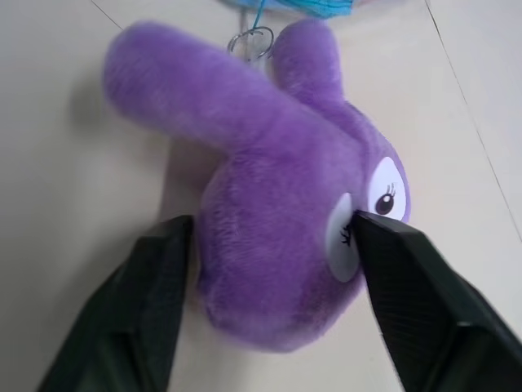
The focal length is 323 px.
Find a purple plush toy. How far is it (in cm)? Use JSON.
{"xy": [261, 187], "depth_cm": 8.4}
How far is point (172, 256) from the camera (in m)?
0.075
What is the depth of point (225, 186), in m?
0.084
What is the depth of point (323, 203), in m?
0.092
